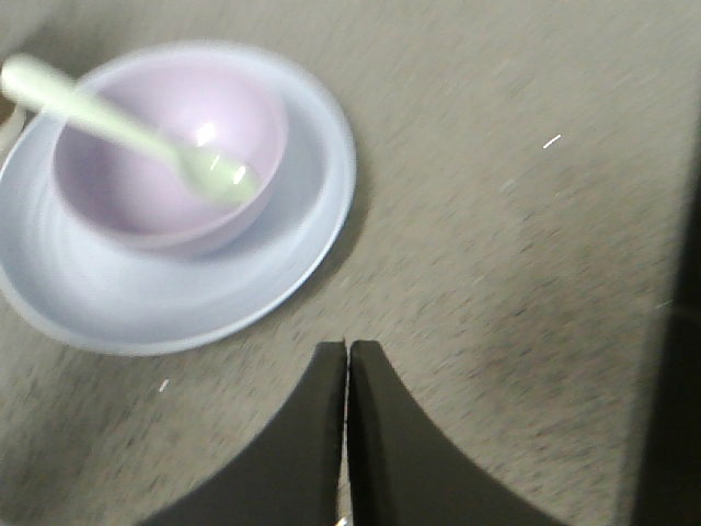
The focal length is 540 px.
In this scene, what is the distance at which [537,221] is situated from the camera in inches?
13.97

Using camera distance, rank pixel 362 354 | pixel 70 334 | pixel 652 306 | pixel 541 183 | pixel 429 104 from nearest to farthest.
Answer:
pixel 362 354
pixel 70 334
pixel 652 306
pixel 541 183
pixel 429 104

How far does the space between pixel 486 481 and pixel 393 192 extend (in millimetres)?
306

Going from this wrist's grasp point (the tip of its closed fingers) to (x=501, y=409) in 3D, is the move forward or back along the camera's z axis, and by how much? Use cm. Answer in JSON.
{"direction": "forward", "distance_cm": 17.1}

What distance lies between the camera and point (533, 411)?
0.956 feet

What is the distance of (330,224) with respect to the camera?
0.325 metres

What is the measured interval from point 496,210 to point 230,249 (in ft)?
0.570

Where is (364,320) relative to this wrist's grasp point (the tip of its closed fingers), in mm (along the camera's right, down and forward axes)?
(7, 12, 198)

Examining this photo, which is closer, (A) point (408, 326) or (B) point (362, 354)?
(B) point (362, 354)

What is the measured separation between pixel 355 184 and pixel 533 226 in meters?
0.120

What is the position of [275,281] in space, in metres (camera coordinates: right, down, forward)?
(-0.045, 0.019, 0.318)

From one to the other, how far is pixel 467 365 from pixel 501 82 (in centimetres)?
23.2

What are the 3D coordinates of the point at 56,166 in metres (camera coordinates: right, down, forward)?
(-0.164, -0.046, 0.303)

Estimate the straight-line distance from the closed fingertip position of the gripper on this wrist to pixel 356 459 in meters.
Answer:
0.024

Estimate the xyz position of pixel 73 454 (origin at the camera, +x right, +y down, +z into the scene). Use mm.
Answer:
(-143, 106, 284)

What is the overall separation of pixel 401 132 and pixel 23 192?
0.833 ft

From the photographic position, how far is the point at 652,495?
0.270 metres

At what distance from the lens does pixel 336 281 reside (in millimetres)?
332

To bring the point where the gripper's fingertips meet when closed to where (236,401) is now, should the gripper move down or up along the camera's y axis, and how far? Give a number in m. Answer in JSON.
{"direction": "down", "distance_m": 0.052}

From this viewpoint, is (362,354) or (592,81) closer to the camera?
(362,354)

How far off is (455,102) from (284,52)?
0.473 feet

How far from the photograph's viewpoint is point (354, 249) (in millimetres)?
344

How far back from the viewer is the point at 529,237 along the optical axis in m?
0.348

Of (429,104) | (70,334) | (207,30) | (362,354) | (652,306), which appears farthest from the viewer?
(207,30)

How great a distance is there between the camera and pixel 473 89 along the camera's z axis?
16.44 inches

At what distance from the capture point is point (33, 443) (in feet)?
0.941

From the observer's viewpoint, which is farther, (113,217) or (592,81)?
(592,81)
